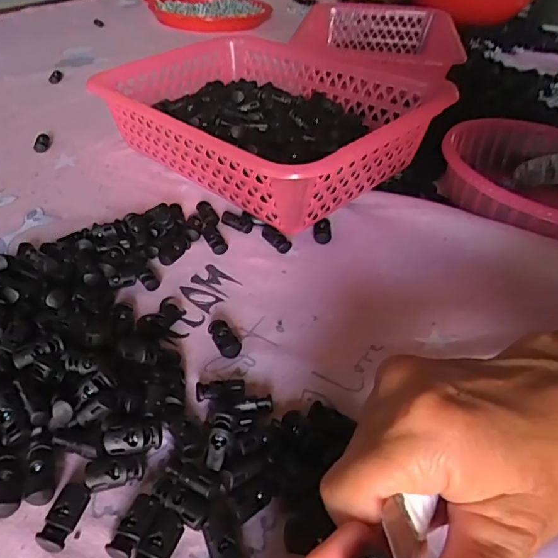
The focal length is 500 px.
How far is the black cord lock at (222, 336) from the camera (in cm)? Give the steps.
Edges: (212, 321), (237, 356)
Real size ~ 2.7 cm
Apparent size = sqrt((237 - 212)**2 + (356 - 321)**2) = 43 px
Distance = focal length * real size / apparent size = 500 * 2.7 / 43 = 31.4 cm
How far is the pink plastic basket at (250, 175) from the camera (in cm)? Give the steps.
Edges: (86, 86), (411, 161)
Real size ~ 33.0 cm
Apparent size = sqrt((411 - 86)**2 + (161 - 86)**2) = 334 px
Distance = focal length * real size / apparent size = 500 * 33.0 / 334 = 49.4 cm
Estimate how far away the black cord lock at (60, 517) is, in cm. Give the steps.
Edges: (82, 482), (46, 550)
Real size ~ 3.5 cm
Apparent size = sqrt((82 - 46)**2 + (550 - 482)**2) = 77 px
Distance = focal length * real size / apparent size = 500 * 3.5 / 77 = 22.7 cm
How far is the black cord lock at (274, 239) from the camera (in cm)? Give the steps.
Edges: (262, 227), (289, 250)
Real size ~ 3.0 cm
Apparent size = sqrt((289 - 262)**2 + (250 - 227)**2) = 35 px
Distance = focal length * real size / apparent size = 500 * 3.0 / 35 = 42.9 cm
